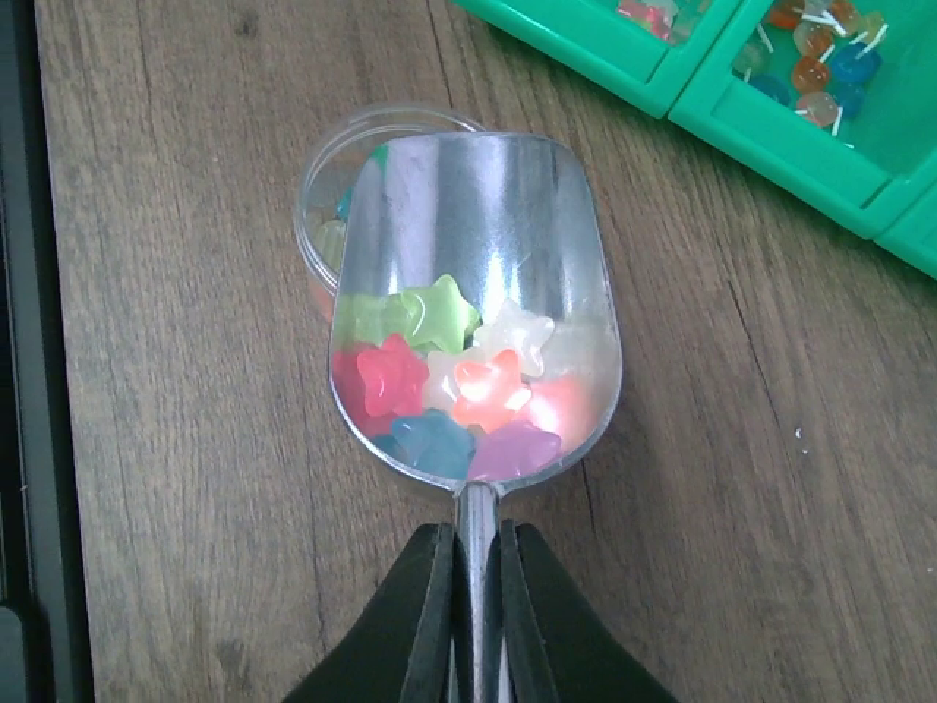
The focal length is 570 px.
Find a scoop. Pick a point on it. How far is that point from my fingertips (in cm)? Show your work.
Where the fingertips would meet: pixel (475, 557), depth ≈ 9.5 cm
Scoop: pixel (486, 213), depth ≈ 12.8 cm
Ahead = object depth − fingertip depth = 12.8 − 9.5 = 3.3 cm
Right of the fingertips ≈ 0.3 cm
Down from the fingertips ≈ -6.5 cm
Straight-line distance = √(ahead² + right² + down²) = √(3.3² + 0.3² + (-6.5)²) = 7.3 cm
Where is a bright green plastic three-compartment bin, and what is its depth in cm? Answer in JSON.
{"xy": [870, 176], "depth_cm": 26.7}
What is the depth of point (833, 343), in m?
0.294
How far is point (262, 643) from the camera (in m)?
0.208
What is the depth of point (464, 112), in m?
0.282
